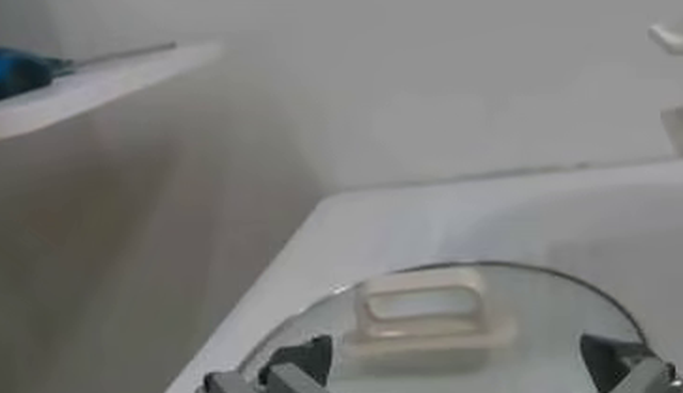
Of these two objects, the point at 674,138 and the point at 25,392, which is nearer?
the point at 674,138

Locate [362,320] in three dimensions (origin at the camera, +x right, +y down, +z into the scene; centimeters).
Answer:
(1.5, 8.1, 40.6)

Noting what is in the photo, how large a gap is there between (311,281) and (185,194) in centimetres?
34.1

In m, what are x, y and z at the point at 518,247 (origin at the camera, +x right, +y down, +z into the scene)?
(0.162, 0.046, 0.549)

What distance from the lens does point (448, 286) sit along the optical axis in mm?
376

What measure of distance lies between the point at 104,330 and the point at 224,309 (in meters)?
0.206

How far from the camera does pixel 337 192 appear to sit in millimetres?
796

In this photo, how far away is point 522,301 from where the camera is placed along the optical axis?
45.8 centimetres

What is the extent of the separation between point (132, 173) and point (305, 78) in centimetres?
28.1

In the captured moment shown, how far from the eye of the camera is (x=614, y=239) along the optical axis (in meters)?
0.520

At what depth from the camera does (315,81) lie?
29.64 inches

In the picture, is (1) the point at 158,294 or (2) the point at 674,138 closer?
(2) the point at 674,138

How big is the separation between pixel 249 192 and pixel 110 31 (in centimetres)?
25.8

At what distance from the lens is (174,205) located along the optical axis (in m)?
0.865

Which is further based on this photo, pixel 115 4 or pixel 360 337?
pixel 115 4

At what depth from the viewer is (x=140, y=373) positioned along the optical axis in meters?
0.994

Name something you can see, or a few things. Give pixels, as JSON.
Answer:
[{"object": "glass cover", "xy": [431, 346]}]

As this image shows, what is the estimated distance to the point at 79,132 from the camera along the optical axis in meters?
0.863
